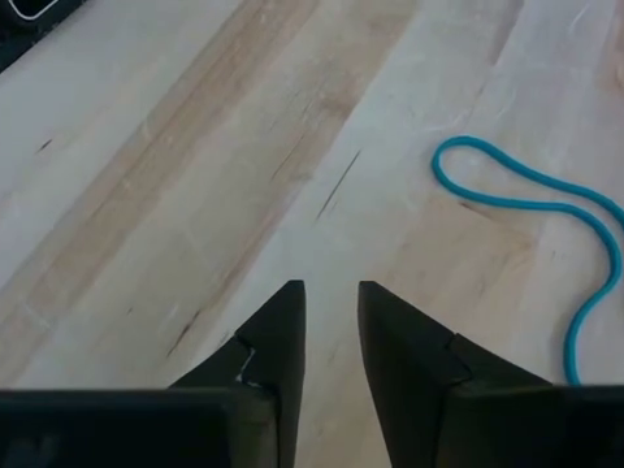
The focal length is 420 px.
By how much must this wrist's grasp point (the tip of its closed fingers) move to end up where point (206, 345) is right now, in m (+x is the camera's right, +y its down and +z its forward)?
(-0.042, 0.018, 0.028)

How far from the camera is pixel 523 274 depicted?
157 millimetres

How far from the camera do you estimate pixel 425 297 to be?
151 millimetres

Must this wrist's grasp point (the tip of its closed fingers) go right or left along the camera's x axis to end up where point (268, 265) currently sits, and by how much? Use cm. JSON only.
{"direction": "left", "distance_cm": 2.3}

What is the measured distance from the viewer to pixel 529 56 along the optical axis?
206mm

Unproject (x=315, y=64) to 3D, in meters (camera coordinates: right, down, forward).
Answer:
(0.001, -0.078, 0.194)

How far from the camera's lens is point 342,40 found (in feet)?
0.661

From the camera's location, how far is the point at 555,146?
184 mm

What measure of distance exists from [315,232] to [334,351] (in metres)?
0.044

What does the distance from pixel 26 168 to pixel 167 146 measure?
0.054 metres

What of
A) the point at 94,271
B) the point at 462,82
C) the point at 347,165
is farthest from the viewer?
the point at 462,82

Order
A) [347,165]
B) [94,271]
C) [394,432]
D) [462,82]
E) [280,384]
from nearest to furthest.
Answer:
[280,384]
[394,432]
[94,271]
[347,165]
[462,82]

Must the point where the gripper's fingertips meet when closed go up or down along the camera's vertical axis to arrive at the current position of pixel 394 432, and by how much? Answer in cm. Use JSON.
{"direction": "down", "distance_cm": 2.1}

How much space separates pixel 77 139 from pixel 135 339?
0.285 feet

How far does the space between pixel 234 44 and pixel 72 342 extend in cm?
14.4

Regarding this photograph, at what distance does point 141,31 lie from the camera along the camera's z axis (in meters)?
0.194

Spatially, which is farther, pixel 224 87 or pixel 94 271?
pixel 224 87

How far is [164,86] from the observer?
0.182 m

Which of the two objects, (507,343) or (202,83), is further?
(202,83)

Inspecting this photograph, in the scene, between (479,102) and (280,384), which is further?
(479,102)

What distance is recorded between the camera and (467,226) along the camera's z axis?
6.46 inches

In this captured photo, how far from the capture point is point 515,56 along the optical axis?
0.206 m

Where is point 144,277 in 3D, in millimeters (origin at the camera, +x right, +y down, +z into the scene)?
(-58, 15, 145)

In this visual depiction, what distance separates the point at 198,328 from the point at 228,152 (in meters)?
0.071

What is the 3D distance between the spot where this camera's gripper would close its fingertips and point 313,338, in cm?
3.7

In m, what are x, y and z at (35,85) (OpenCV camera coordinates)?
(-0.119, -0.064, 0.177)

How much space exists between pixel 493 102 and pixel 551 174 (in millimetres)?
42
